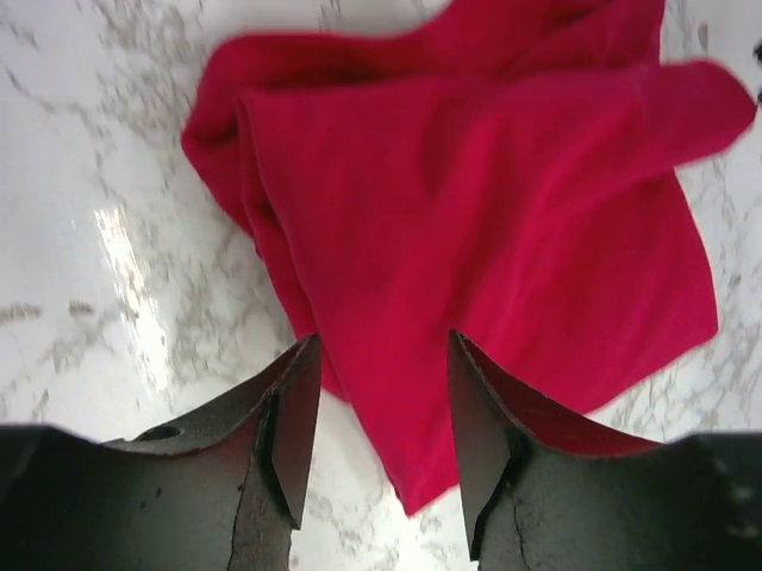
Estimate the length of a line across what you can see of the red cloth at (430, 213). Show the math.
Physical span ≈ 20.0 cm
Edge pixels: (282, 301), (681, 65)
Span in the image = √((681 − 282)² + (301 − 65)²) = 464 px
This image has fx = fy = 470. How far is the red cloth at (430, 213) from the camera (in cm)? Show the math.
Distance from the camera = focal length × physical span / span in the image = 470 × 20.0 / 464 = 20.3 cm
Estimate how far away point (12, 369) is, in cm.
18.3
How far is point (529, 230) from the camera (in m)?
0.196
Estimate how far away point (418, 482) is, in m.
0.242
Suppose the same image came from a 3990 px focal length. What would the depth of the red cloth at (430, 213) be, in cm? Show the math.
Distance from the camera = focal length × physical span / span in the image = 3990 × 20.0 / 464 = 172.0 cm
